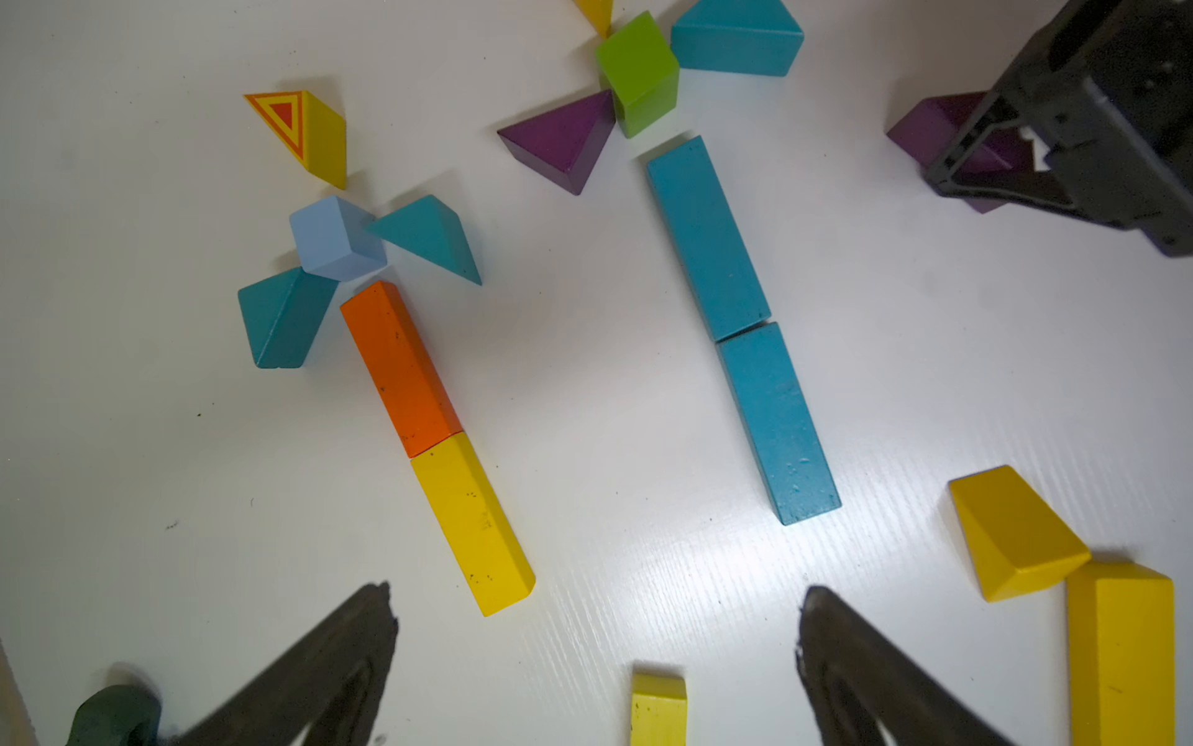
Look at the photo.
Looking at the green cube at column 637, row 71 and the yellow bar at column 475, row 523, the camera sits closer to the green cube.
The true width of the green cube at column 637, row 71 is 31 millimetres.
The white table at column 904, row 386 appears at a camera distance of 206 millimetres.
